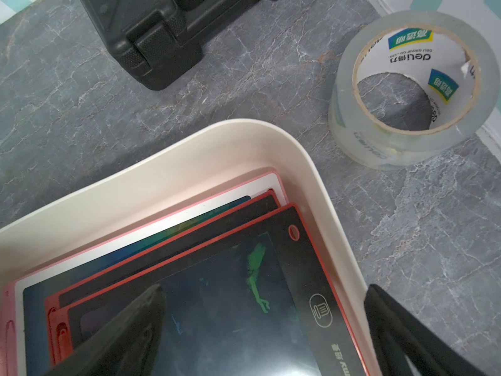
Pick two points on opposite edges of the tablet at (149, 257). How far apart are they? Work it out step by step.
Actual span ~ 22.7 cm
Edges: (45, 307), (276, 197)
Apparent span = sqrt((276 - 45)**2 + (307 - 197)**2) = 256 px
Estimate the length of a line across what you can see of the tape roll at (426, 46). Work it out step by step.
Actual span ~ 10.3 cm
Edges: (375, 21), (442, 150)
Apparent span = sqrt((442 - 375)**2 + (150 - 21)**2) = 145 px
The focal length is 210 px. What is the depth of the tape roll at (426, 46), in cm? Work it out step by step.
Distance = focal length * actual span / apparent span = 210 * 10.3 / 145 = 14.9 cm
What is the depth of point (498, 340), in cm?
15.1
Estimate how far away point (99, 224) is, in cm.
19.0
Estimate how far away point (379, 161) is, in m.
0.168
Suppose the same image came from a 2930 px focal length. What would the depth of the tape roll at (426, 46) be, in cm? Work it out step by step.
Distance = focal length * actual span / apparent span = 2930 * 10.3 / 145 = 208.1 cm
